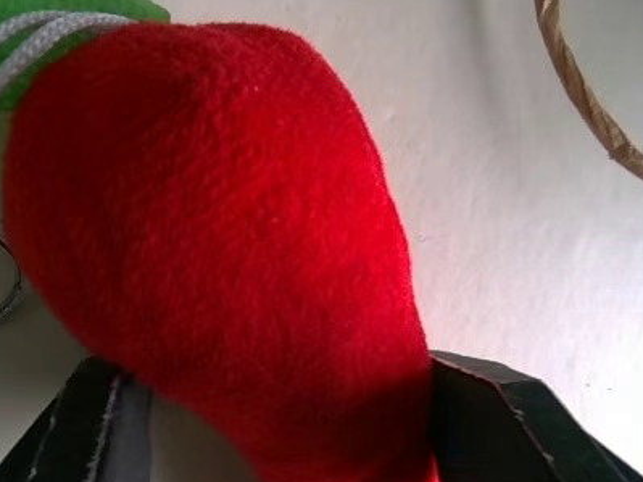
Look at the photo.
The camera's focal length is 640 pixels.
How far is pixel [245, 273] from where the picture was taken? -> 6.8 cm
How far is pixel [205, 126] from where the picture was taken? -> 6.6 cm
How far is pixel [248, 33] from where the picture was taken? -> 7.7 cm
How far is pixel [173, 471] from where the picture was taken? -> 9.7 cm
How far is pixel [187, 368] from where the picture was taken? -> 7.0 cm
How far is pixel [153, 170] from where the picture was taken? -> 6.5 cm
